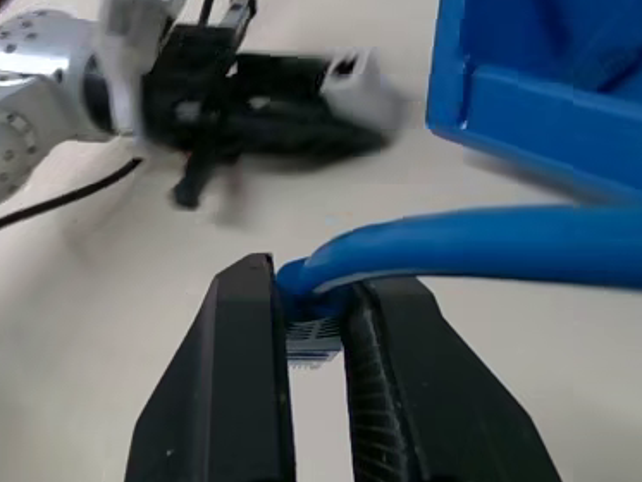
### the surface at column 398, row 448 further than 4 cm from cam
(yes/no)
yes

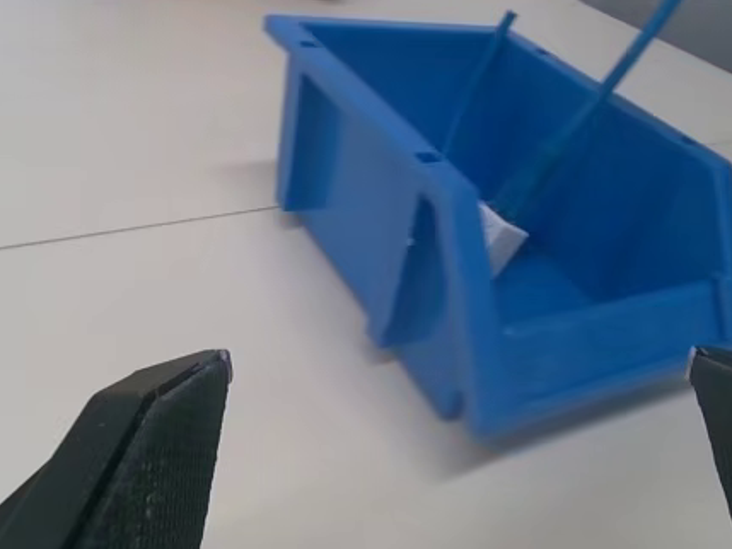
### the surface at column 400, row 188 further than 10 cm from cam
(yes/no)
yes

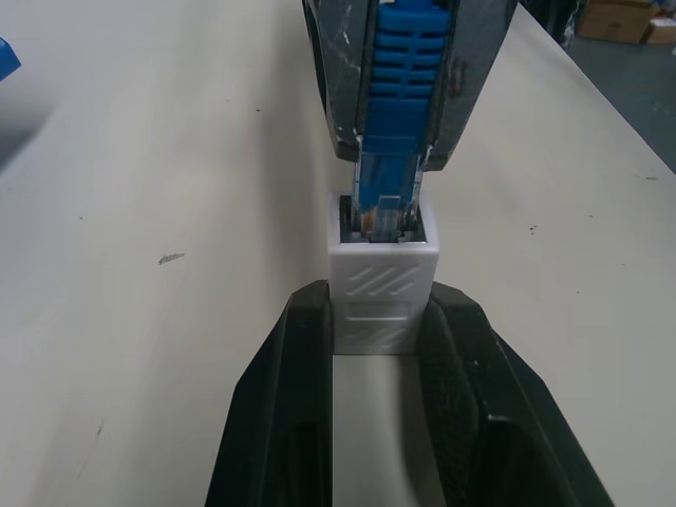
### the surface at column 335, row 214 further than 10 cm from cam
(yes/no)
no

